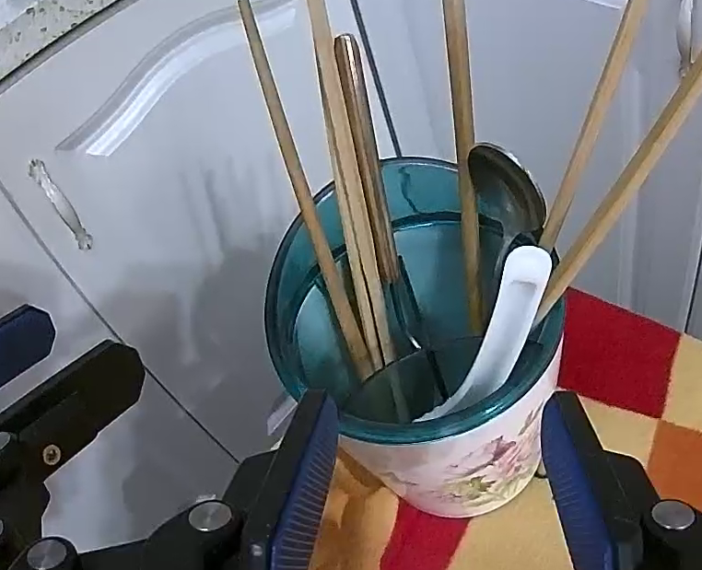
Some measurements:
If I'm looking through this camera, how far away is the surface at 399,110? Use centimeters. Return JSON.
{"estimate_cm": 75.8}
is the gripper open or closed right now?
The gripper is open.
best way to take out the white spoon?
Grip its handle, lift straight up
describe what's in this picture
A floral container with a teal rim holds wooden sticks, a metal spoon and a white spoon on a checkered cloth, with white cabinet doors behind and gripper jaws in the foreground.
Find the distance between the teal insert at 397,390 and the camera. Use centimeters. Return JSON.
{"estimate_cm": 26.7}
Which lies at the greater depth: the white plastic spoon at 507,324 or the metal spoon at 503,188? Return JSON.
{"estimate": "metal spoon"}
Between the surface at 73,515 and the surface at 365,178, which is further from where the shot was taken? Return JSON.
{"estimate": "surface at 73,515"}
